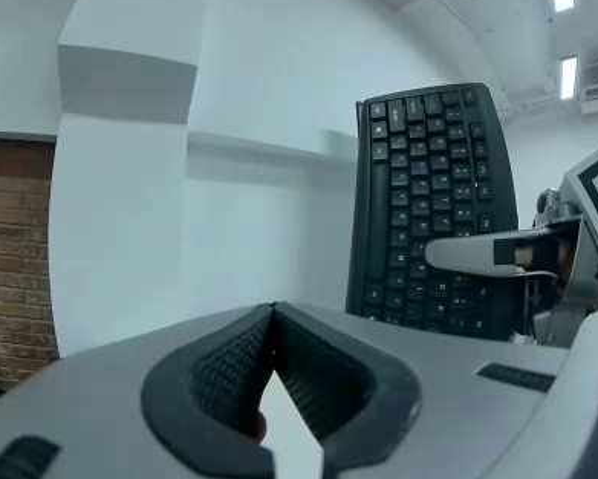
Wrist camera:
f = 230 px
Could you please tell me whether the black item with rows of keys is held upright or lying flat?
It is being held upright.

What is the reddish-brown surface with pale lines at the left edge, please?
It is a brick wall.

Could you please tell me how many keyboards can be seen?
Just one.

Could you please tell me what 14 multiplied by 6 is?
It is 84.

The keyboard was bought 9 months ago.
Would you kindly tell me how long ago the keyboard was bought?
9 months ago.

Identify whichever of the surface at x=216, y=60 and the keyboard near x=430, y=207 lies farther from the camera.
The surface at x=216, y=60

